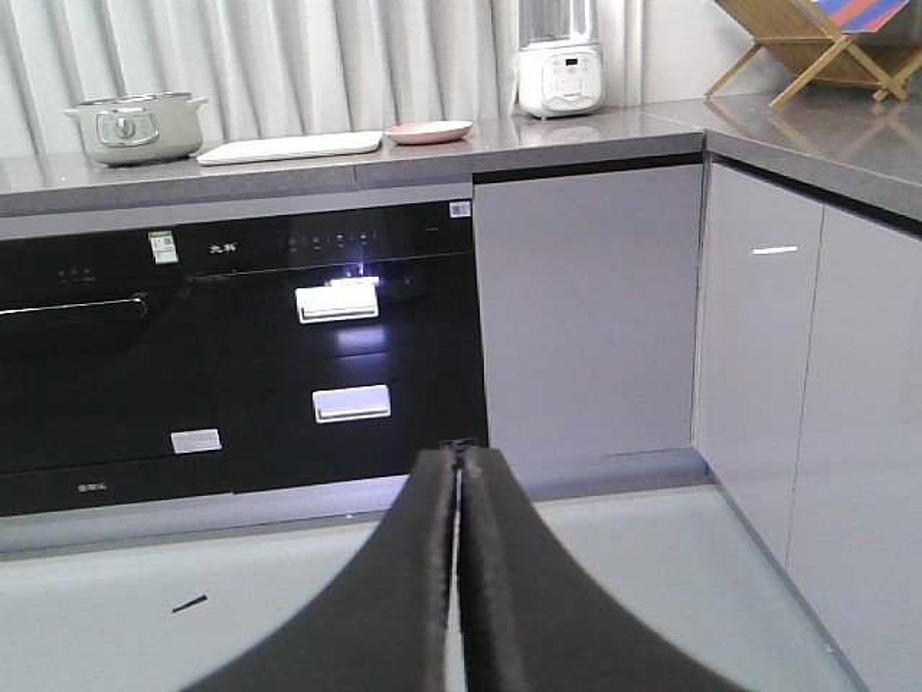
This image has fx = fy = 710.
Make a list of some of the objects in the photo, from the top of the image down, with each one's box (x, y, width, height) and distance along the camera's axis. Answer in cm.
- white rice cooker: [519, 0, 85, 118], 173.2 cm
- silver cooking pot: [65, 92, 142, 74], 150.3 cm
- pink bowl: [385, 121, 88, 23], 152.5 cm
- white cutting board: [196, 131, 187, 35], 155.0 cm
- black oven: [0, 200, 487, 315], 152.5 cm

